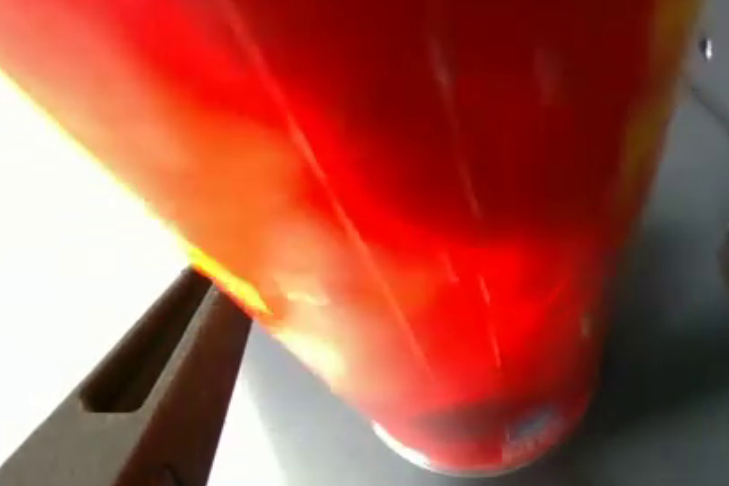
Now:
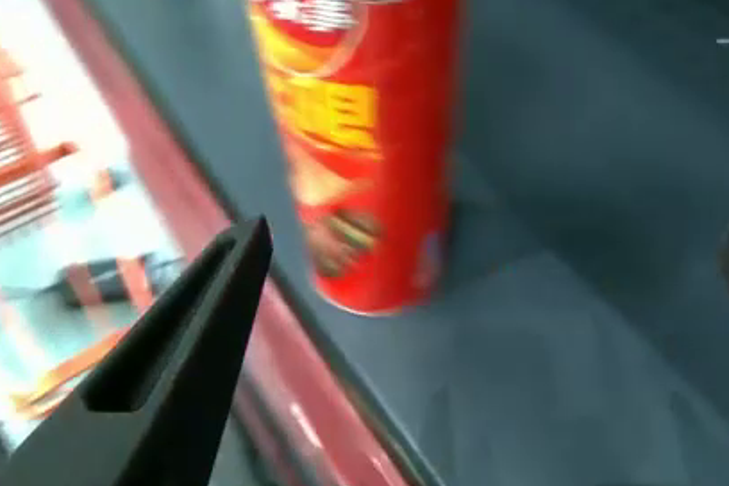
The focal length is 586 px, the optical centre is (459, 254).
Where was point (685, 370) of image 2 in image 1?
out of view
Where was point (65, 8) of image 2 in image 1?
out of view
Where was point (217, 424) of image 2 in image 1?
on the gripper
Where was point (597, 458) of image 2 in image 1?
out of view
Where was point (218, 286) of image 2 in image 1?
on the gripper
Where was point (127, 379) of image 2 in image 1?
on the gripper
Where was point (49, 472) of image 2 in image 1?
on the gripper
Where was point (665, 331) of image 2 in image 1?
out of view
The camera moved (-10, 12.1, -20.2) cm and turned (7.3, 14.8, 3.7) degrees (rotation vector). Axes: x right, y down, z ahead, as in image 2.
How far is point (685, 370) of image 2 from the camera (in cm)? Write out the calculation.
In image 1: out of view, so can't triangulate
Depth by eye: about 28.2 cm
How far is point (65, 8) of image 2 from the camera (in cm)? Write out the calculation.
In image 1: out of view, so can't triangulate
Depth by eye: about 44.0 cm
